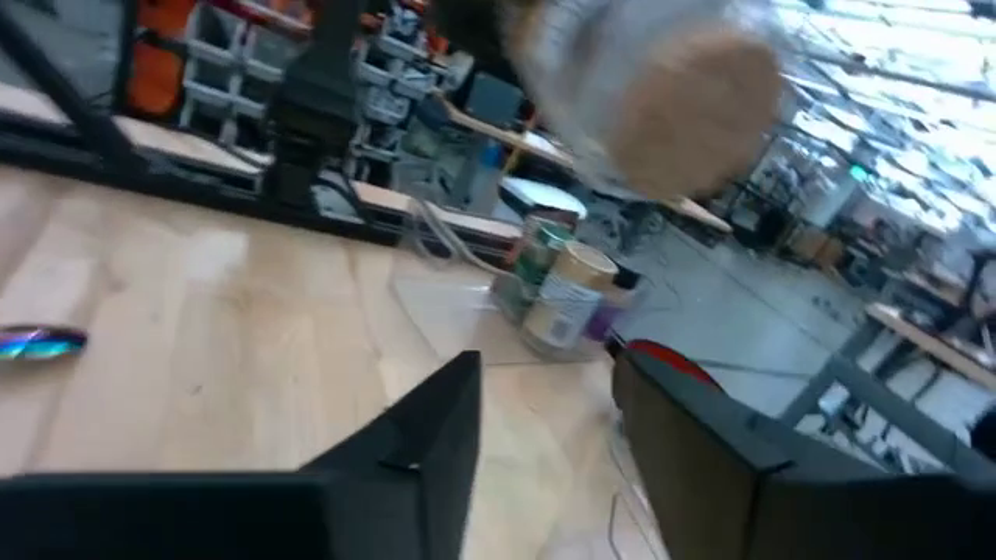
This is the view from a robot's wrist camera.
- Along the hand's up/down axis, how far is the jar located at <669, 78> from the gripper's pointing line?
[A] down: 58 mm
[B] up: 58 mm
- [B]
- How far laterally do the gripper fingers have to travel to be aligned with the jar located at <669, 78>?
- right: 15 mm
